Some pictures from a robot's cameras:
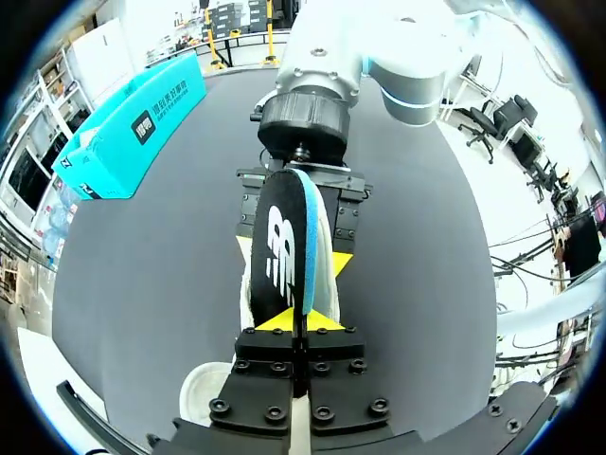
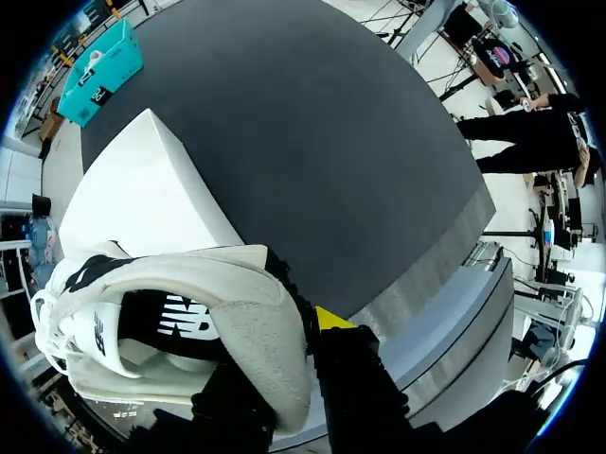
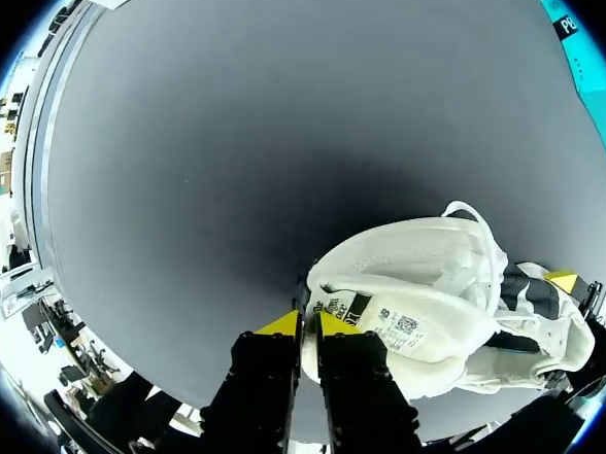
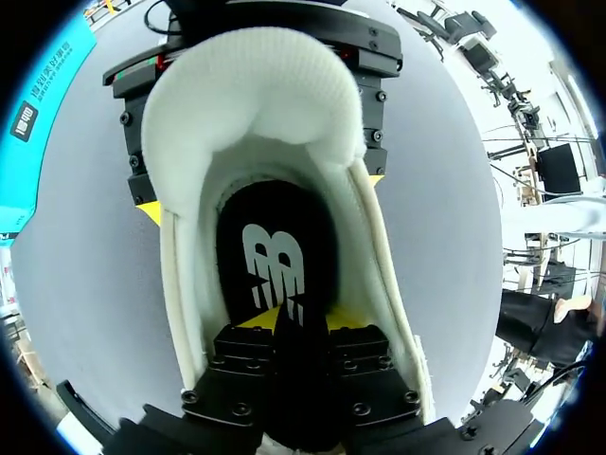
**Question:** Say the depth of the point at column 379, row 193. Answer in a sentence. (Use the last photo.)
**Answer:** The point at column 379, row 193 is at a depth of 15.3 centimetres.

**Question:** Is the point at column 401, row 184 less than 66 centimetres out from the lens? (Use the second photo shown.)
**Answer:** yes

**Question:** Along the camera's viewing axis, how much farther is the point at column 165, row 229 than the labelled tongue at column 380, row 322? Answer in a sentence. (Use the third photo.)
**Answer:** The depth of the point at column 165, row 229 exceeds that of the labelled tongue at column 380, row 322 by 6.0 centimetres.

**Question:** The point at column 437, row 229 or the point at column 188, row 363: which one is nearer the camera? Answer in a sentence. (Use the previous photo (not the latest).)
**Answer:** Looking at the point at column 437, row 229 and the point at column 188, row 363, what sits nearer the lens is the point at column 437, row 229.

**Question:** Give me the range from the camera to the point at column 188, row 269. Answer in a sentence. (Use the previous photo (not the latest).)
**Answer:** From the lens, the point at column 188, row 269 is about 17.1 centimetres away.

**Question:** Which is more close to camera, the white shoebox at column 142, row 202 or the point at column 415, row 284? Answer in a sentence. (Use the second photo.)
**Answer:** Of the white shoebox at column 142, row 202 and the point at column 415, row 284, the camera is closer to the white shoebox at column 142, row 202.

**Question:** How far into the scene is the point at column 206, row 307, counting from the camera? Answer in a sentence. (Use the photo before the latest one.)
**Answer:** The z-distance from the camera to the point at column 206, row 307 is 17.8 centimetres.

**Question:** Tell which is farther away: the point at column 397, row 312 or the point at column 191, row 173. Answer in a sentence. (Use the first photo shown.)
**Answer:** When the point at column 397, row 312 and the point at column 191, row 173 are compared by camera distance, the farther is the point at column 191, row 173.

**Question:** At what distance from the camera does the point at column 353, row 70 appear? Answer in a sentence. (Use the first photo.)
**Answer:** The z-distance from the camera to the point at column 353, row 70 is 15.2 centimetres.

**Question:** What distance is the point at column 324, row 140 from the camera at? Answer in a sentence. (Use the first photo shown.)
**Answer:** The distance from the camera to the point at column 324, row 140 is 12.5 centimetres.

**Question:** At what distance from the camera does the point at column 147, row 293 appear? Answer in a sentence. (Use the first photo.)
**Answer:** The distance between the lens and the point at column 147, row 293 is 21.3 centimetres.

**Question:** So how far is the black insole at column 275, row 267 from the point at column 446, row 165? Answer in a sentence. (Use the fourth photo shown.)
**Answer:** The 3D distance between the black insole at column 275, row 267 and the point at column 446, row 165 comes to 21.3 centimetres.

